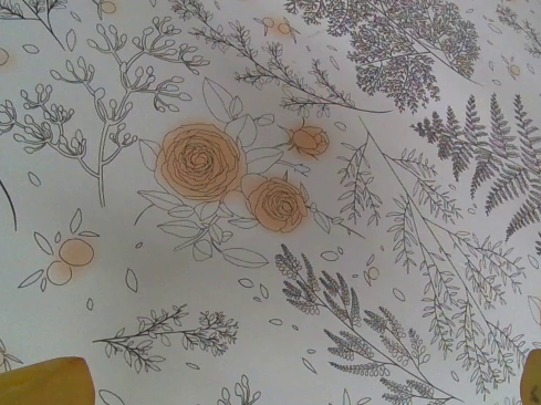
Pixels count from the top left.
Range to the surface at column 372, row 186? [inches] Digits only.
9
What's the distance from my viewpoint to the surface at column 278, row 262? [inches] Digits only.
8
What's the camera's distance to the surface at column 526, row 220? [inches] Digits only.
9
